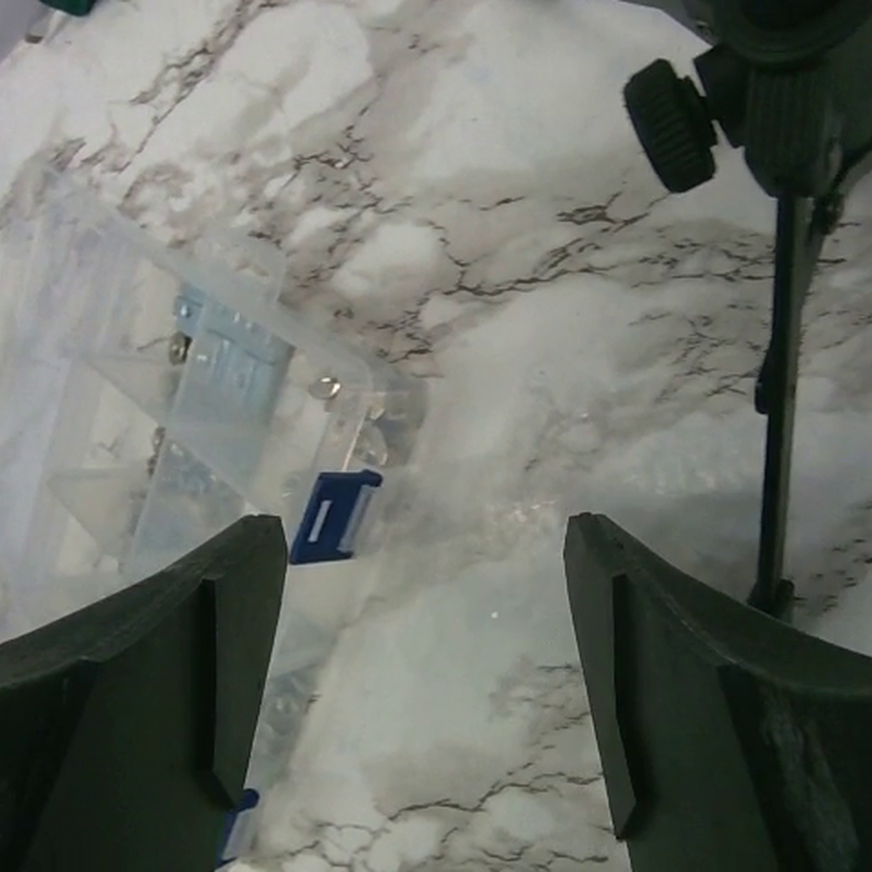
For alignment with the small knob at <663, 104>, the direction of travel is right.
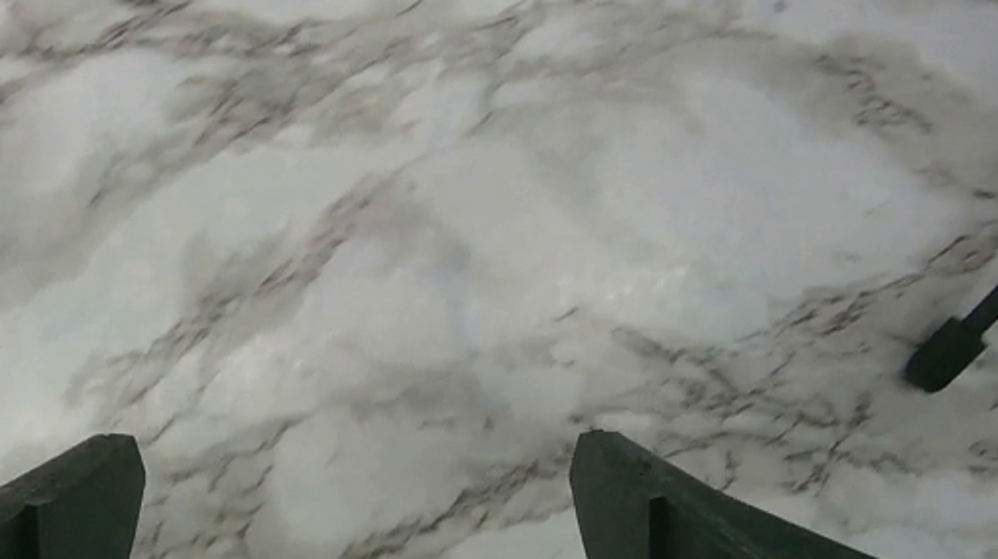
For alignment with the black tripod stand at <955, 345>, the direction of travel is right.
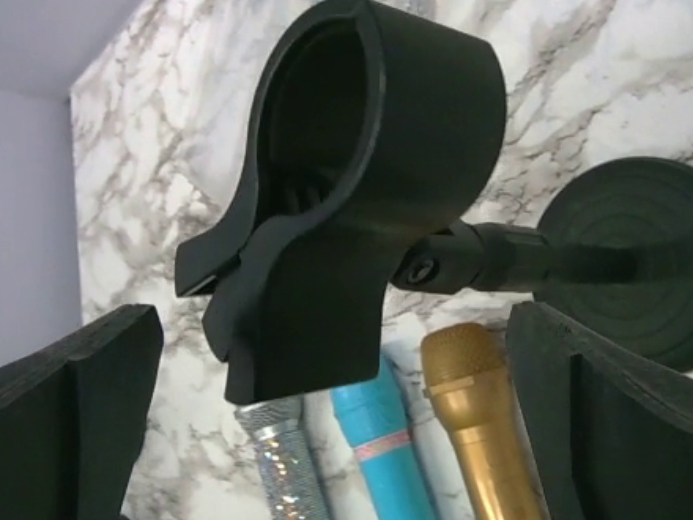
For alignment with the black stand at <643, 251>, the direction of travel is right.
